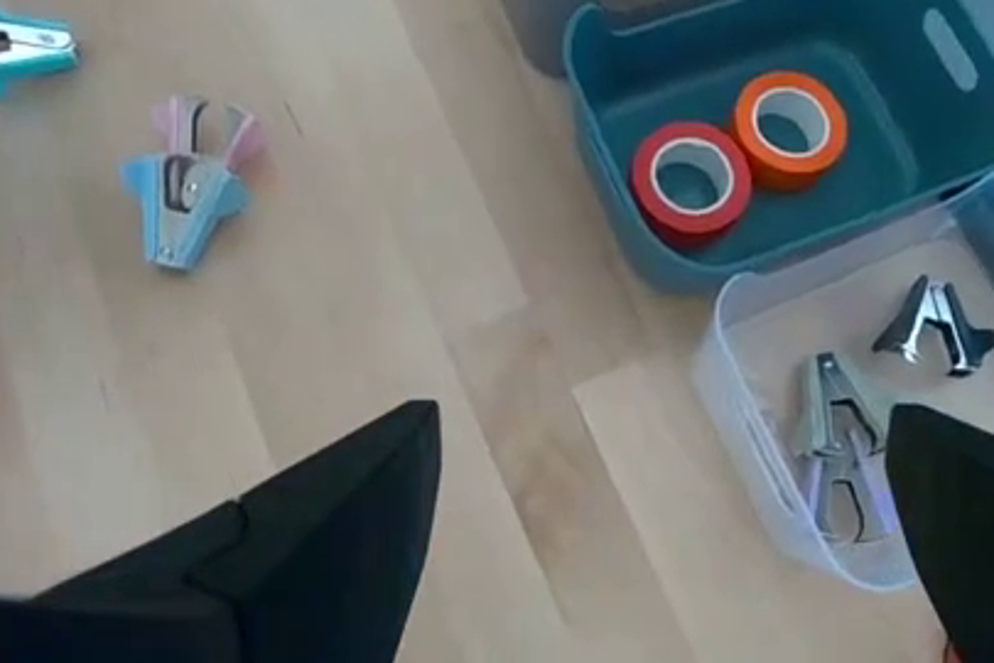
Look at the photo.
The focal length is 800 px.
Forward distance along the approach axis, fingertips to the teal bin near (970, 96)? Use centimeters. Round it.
About 32 centimeters.
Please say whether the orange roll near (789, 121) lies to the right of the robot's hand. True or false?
True
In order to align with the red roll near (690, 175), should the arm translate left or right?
It's right for the red roll near (690, 175).
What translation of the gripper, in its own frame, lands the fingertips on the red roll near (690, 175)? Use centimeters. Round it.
Shift 4 centimeters right, 3 centimeters down and 33 centimeters forward.
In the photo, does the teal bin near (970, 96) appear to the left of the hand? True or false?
False
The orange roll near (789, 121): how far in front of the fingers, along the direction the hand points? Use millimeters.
Still 352 millimeters.
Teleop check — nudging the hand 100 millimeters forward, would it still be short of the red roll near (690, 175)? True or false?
True
